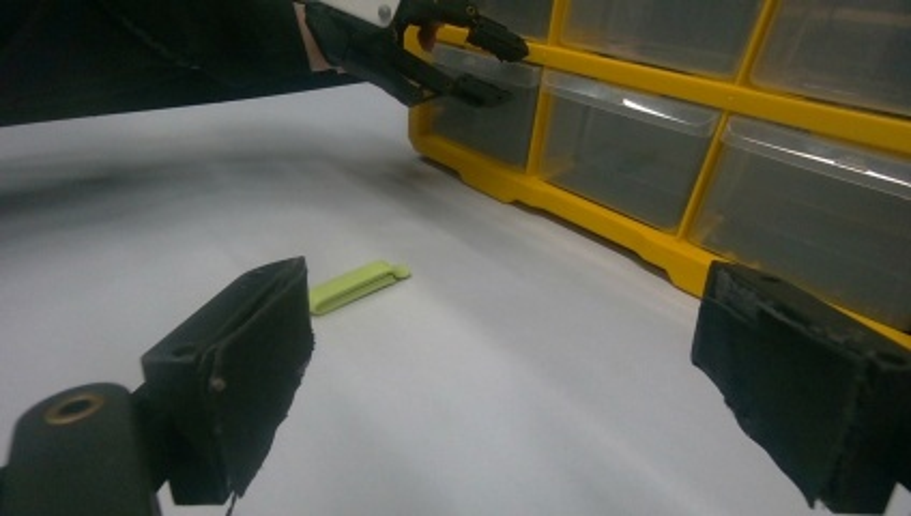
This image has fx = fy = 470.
Judging from the image, the organiser near x=688, y=162 is about 10.7 cm long.
The true width of the organiser near x=688, y=162 is 7.6 cm.
The organiser near x=688, y=162 has a depth from the camera of 27.4 cm.
The camera is separated from the clip near x=353, y=284 by 26.1 cm.
